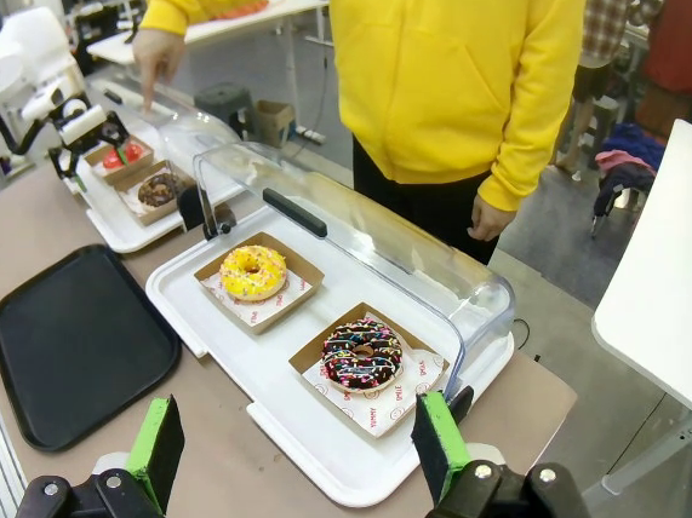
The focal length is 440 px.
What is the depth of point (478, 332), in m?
0.36
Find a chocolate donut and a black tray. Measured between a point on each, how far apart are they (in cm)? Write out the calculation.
Chocolate donut: pixel (361, 354), depth ~ 49.2 cm
Black tray: pixel (80, 339), depth ~ 57.3 cm
Difference in the image plane ~ 40.3 cm
Depth difference = 57.3 - 49.2 = 8.1 cm
Straight-line distance = sqrt(difference in the image plane**2 + depth difference**2) = sqrt(40.3**2 + 8.1**2) = 41.1 cm
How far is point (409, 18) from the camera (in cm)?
56.4
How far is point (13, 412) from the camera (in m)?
0.47
